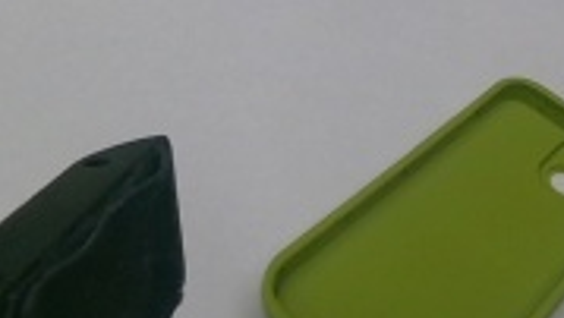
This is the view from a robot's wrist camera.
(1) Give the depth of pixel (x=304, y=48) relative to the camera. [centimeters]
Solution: 30.3
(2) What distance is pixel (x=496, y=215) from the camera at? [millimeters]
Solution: 245
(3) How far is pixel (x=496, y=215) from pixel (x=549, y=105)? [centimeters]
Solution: 6.3
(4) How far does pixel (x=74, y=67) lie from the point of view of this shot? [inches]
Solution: 11.4
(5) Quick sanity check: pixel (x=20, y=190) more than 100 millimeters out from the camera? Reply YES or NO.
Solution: YES
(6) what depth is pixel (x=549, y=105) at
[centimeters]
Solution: 27.5
